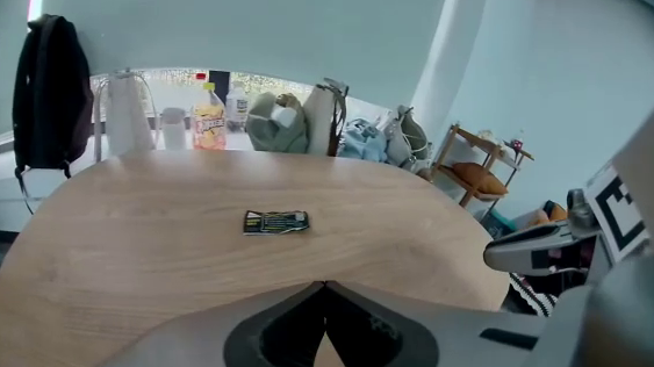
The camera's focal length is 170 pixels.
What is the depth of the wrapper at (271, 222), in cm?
22.7
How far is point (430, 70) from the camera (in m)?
0.698
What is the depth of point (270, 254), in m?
0.193
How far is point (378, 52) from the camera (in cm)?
59.0
